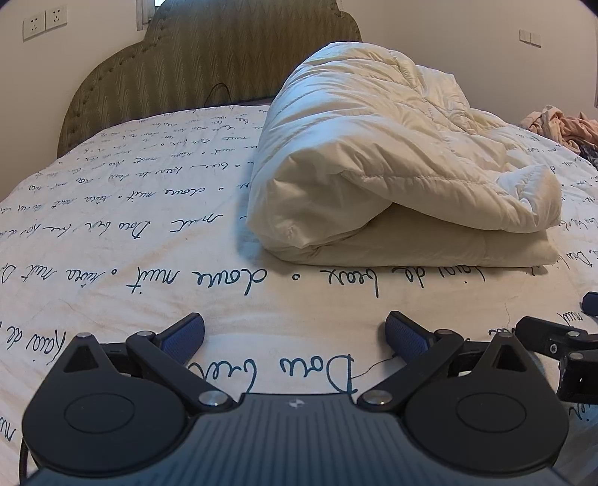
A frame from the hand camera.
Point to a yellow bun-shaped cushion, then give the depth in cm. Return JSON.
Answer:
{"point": null, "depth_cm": null}
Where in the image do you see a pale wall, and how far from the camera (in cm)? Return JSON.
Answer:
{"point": [449, 45], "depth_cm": 140.3}
